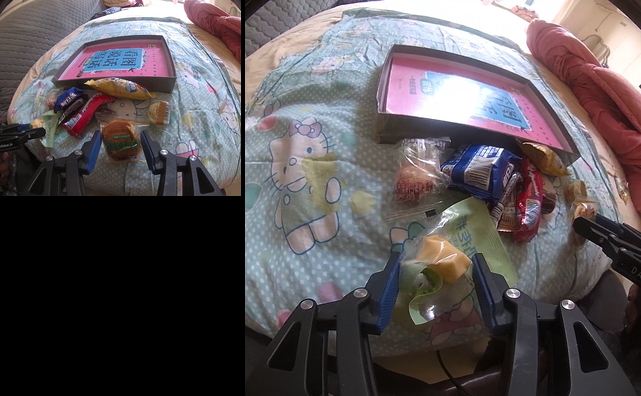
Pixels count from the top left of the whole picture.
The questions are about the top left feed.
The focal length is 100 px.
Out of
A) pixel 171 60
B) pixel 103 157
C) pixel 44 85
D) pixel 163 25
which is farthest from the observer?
pixel 163 25

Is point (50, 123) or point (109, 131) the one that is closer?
point (109, 131)

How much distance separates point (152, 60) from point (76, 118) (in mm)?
221

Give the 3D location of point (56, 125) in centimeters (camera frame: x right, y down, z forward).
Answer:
(-12.6, 5.2, 16.6)

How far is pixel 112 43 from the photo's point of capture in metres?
0.34

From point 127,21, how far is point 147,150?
720mm

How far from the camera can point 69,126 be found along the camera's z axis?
0.15 metres

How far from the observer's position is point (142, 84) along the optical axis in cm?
18.0

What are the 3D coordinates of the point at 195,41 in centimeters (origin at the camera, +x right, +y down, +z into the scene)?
(31.4, -25.1, 30.0)

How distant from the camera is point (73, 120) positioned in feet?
0.49

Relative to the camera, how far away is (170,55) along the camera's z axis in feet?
0.66

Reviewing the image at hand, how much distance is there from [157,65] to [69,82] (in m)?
0.21

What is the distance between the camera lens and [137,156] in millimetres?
112

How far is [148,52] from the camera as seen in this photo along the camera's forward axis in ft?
0.89

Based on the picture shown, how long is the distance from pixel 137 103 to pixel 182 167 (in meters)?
0.13

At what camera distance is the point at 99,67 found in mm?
264

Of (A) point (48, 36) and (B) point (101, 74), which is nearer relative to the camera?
(B) point (101, 74)
